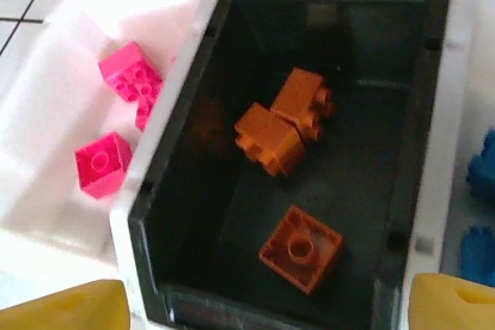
Please state which is smaller in reality, the orange lego near (301, 249) or the black container near (206, 209). the orange lego
Which way across the photo must the pink lego near (103, 162) be dragged so that it reaches the orange lego near (301, 249)? Answer right or left. right
As the camera sees it, how much left or right, up or down, and forward or back does the pink lego near (103, 162) need to travel to get to the black container near (206, 209)? right 7 centimeters, down 2 centimeters, back 5 centimeters
Image-space vertical direction of the pink lego near (103, 162) relative to the orange lego near (301, 249): up or down? up
